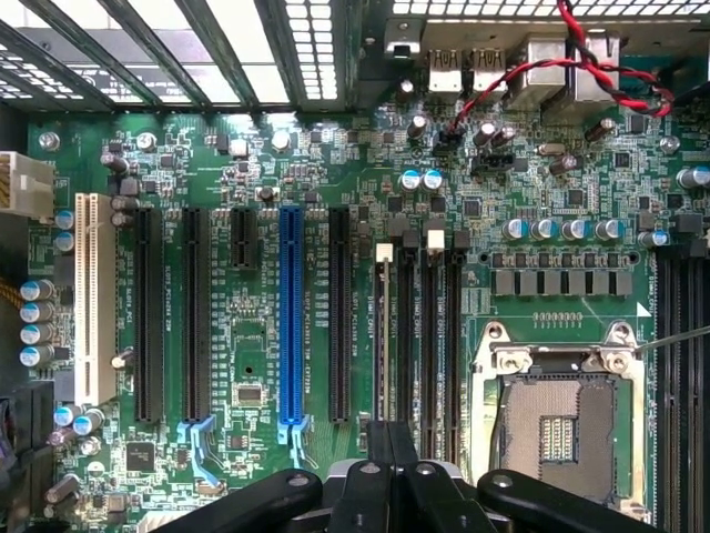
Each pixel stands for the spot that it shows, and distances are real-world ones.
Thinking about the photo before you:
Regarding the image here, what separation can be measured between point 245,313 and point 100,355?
60 mm

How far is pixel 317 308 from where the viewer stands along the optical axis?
190 mm

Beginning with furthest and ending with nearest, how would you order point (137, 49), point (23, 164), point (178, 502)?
1. point (178, 502)
2. point (23, 164)
3. point (137, 49)

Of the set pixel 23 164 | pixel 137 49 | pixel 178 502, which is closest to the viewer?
pixel 137 49

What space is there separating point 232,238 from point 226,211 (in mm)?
16

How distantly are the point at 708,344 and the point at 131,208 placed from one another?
25.7 centimetres

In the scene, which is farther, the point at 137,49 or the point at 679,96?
the point at 679,96

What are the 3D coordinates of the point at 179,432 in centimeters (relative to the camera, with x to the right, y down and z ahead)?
(-7.2, 6.6, 17.7)

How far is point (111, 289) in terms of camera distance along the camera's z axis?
18.3cm

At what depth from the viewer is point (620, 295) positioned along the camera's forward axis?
191mm

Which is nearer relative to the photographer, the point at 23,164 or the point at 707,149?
the point at 23,164

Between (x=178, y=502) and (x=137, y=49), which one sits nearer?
(x=137, y=49)

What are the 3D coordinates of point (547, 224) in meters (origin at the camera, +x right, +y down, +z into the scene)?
(0.081, -0.020, 0.183)

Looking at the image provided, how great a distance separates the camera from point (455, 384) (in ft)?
0.613

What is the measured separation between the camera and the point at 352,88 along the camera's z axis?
168mm

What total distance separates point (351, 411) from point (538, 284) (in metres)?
0.098

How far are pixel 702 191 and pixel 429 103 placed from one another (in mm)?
127

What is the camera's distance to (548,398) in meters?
0.189

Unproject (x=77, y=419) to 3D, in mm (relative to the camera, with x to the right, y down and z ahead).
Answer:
(-115, 61, 180)

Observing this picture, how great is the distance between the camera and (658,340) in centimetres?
17.4

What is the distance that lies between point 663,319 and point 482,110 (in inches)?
4.80

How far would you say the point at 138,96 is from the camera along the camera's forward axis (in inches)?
6.94

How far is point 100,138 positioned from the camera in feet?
0.619
